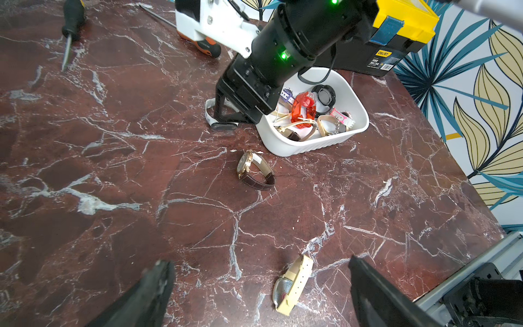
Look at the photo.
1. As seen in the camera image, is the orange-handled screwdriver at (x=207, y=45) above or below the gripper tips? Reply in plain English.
In the camera image, the orange-handled screwdriver at (x=207, y=45) is above the gripper tips.
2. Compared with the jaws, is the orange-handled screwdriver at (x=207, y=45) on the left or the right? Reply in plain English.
Left, as far as I can tell.
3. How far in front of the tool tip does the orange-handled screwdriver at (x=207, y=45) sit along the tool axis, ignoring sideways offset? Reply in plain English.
Close to 15.1 inches.
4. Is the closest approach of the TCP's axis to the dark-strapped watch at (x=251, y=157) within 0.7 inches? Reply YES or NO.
NO.
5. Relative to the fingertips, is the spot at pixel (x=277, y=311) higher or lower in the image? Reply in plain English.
In the image, the spot at pixel (x=277, y=311) appears lower than the fingertips.
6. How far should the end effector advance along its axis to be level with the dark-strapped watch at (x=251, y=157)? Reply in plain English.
7.8 inches in the pointing direction.
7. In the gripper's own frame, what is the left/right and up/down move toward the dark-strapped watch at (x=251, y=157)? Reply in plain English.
The in-plane displacement from the gripper axis to the dark-strapped watch at (x=251, y=157) amounts to 0.6 inches to the left and 1.4 inches down.
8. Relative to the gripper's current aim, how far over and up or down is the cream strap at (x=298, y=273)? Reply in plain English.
1.9 inches to the right and 5.2 inches down, then it's aligned.
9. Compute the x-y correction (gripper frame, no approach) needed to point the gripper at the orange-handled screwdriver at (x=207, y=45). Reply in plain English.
The alignment correction needed for the orange-handled screwdriver at (x=207, y=45) in the gripper frame is 4.4 inches to the left and 4.7 inches up.
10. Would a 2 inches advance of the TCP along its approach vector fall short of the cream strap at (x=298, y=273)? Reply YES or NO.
YES.
